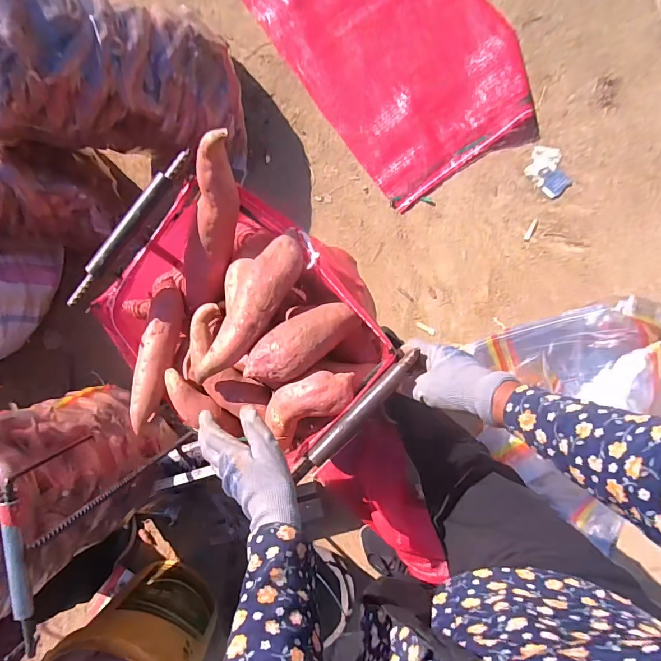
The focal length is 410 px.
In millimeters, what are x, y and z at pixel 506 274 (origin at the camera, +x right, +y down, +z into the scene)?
(434, -129, 1135)

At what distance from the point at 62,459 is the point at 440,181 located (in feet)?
3.498

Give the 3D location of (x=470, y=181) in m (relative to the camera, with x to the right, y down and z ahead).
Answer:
(0.343, -0.367, 1.158)

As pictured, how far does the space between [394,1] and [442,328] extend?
868 millimetres

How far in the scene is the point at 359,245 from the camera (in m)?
1.129

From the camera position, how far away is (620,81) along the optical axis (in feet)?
4.017

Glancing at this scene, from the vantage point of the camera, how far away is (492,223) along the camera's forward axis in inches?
45.44

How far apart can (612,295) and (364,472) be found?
75.0 cm

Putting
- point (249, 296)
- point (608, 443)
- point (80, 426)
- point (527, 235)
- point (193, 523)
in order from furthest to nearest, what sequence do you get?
point (527, 235), point (193, 523), point (80, 426), point (249, 296), point (608, 443)

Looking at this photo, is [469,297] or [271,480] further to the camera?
[469,297]

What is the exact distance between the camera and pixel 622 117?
1216 mm

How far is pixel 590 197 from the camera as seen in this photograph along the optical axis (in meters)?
1.175

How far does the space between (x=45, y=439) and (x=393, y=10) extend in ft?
4.347

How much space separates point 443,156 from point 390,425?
705 mm

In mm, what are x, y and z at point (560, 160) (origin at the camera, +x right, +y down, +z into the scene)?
(570, -419, 1190)

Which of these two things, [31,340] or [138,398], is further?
[31,340]

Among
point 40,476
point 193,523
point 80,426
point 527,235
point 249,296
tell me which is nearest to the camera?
point 249,296

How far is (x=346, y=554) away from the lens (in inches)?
40.03

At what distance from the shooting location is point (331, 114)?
1.172 m

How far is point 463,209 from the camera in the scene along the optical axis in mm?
1149

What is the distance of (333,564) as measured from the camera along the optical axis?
98.2cm

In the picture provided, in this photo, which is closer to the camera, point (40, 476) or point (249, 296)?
point (249, 296)

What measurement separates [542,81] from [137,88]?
1008 mm
